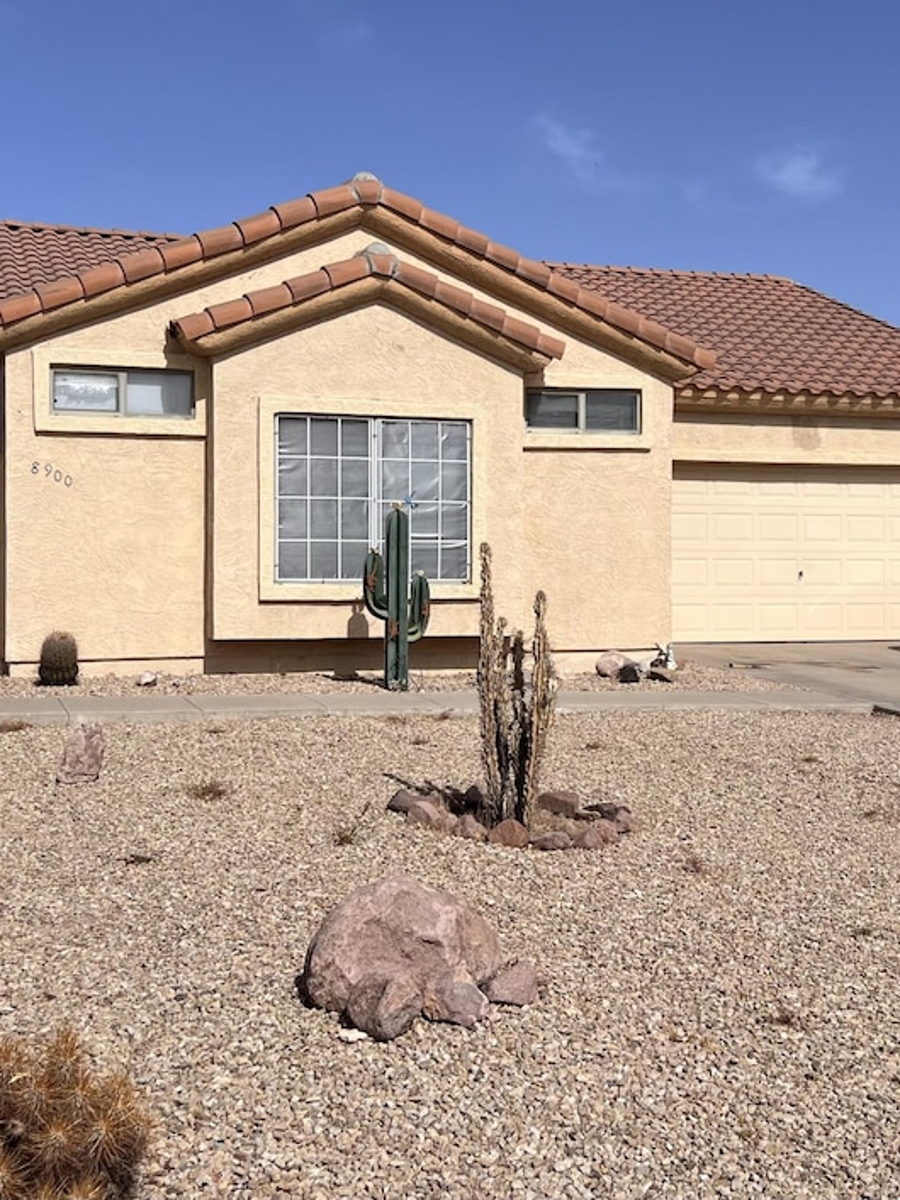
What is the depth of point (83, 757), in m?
8.312
